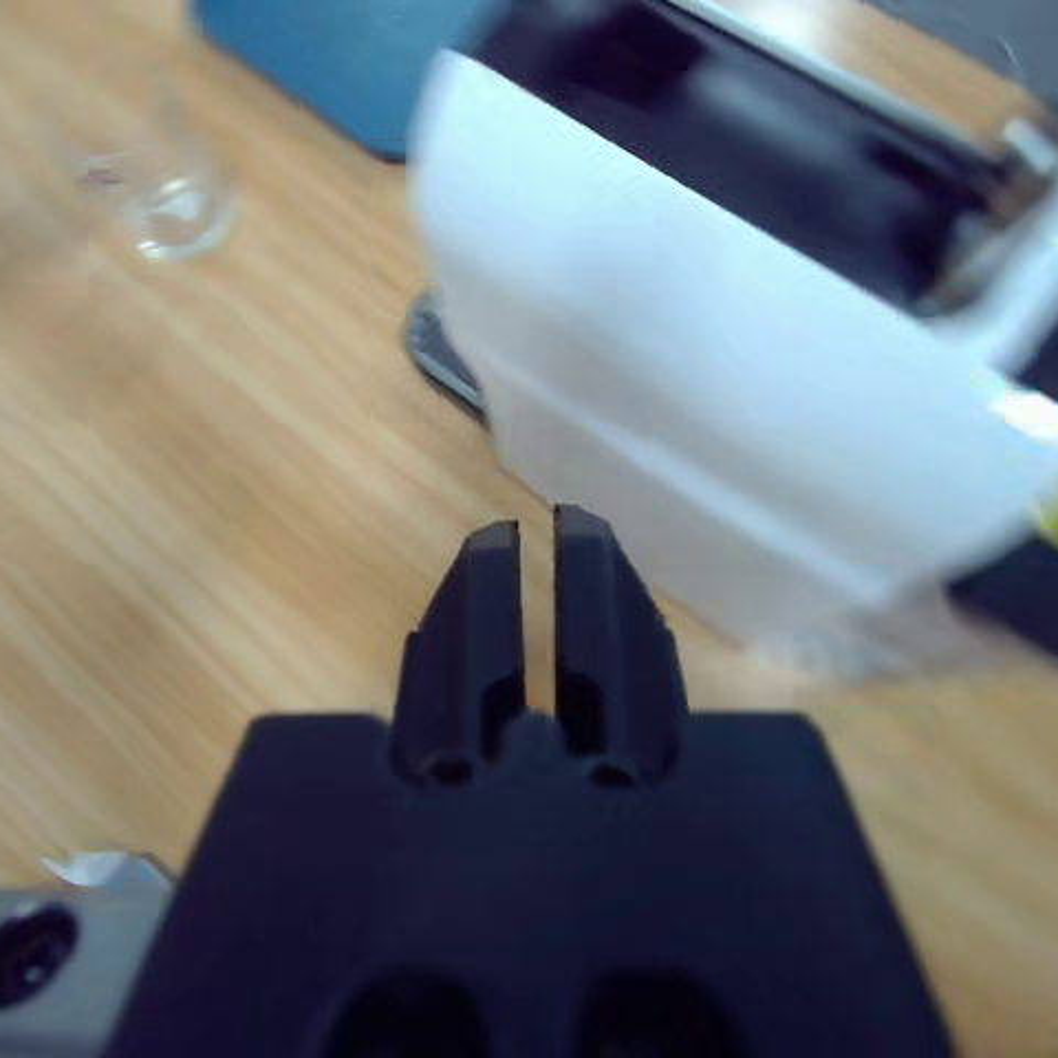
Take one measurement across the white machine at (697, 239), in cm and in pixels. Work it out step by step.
Actual span ≈ 18.2 cm
Endpoints: (461, 53), (1041, 510)
Span in pixels = √((1041 − 461)² + (510 − 53)²) = 738 px
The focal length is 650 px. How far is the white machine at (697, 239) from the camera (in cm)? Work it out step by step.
Depth = focal length × actual span ÷ span in pixels = 650 × 18.2 ÷ 738 = 16.0 cm
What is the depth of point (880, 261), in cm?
14.8
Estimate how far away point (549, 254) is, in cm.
18.3
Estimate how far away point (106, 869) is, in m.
0.326
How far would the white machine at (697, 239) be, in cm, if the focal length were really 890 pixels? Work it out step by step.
Depth = focal length × actual span ÷ span in pixels = 890 × 18.2 ÷ 738 = 21.9 cm
